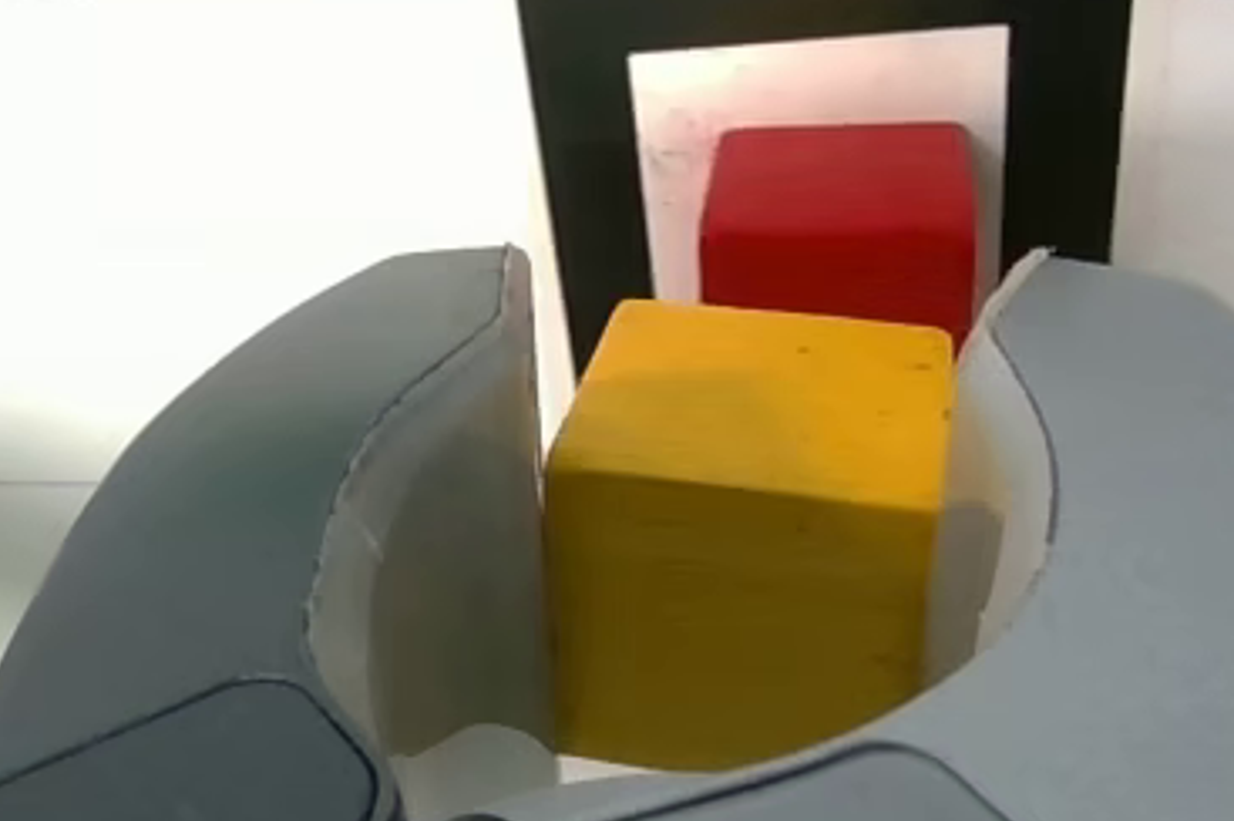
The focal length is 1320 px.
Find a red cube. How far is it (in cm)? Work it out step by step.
Location: (832, 220)
Opposite edges: (701, 235), (973, 235)
Span in pixels = 973 − 701 = 272 px
Real span ≈ 3.9 cm
Depth = focal length × real span ÷ span in pixels = 1320 × 3.9 ÷ 272 = 18.9 cm
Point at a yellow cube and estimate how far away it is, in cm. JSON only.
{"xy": [704, 540], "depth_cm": 12.0}
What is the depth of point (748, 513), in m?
0.118
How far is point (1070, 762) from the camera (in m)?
0.061
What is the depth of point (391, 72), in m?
0.235
